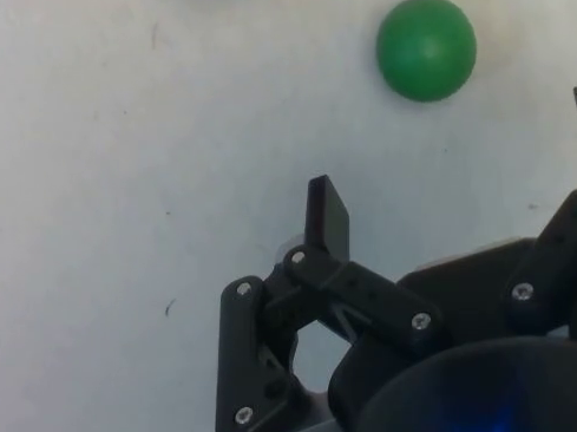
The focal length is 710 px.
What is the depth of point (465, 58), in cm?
30.4
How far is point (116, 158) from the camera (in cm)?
37.8
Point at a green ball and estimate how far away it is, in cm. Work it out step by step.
Pixel: (426, 48)
Edge pixels: (376, 48), (476, 48)
Span in pixels = 476 - 376 = 100 px
True span: about 4.2 cm
Distance = focal length * true span / span in pixels = 710 * 4.2 / 100 = 29.8 cm
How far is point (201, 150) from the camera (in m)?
0.37
